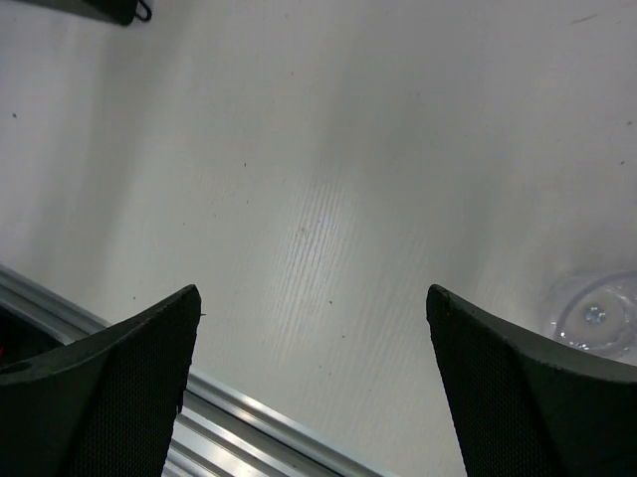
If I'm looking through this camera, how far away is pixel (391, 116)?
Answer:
about 0.315 m
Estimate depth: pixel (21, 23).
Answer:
about 0.451 m
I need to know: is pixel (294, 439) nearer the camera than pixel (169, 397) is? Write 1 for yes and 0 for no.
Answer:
0
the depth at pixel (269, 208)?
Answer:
about 0.352 m
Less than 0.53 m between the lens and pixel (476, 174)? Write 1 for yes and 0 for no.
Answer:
1
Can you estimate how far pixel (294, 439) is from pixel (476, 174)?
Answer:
about 0.278 m
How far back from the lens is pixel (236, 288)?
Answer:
about 0.365 m
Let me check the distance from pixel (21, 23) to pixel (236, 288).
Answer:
about 0.412 m
